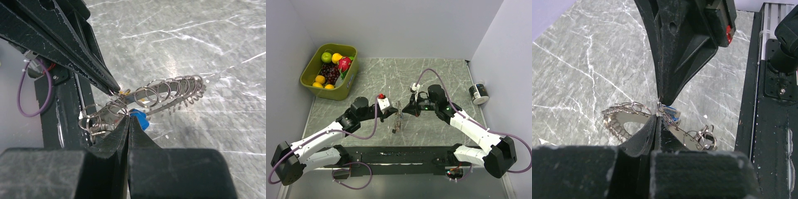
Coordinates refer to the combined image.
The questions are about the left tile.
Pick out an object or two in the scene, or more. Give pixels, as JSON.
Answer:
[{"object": "blue key", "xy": [139, 119]}]

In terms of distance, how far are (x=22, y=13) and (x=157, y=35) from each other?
0.35m

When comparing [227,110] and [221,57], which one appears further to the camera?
[221,57]

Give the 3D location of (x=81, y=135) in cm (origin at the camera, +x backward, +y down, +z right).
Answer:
(-38.2, 8.7, -12.6)

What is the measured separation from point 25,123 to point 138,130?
449 mm

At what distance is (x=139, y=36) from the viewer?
421 mm

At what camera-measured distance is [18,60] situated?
1.712 ft

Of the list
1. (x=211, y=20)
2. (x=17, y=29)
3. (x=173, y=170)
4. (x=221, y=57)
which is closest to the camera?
(x=173, y=170)

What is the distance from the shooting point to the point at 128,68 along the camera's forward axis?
402 millimetres

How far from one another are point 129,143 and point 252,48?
36.9 cm

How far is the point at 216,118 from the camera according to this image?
0.31 meters

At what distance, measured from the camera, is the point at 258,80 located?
0.31 m

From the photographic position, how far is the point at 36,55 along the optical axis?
165mm

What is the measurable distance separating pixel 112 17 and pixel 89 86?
0.698 feet

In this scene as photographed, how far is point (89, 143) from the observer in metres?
0.37

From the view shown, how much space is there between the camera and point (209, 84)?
1.101 ft

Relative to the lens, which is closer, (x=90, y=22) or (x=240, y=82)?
(x=240, y=82)

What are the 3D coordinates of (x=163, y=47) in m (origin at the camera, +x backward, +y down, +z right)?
(-0.391, -0.122, 0.066)
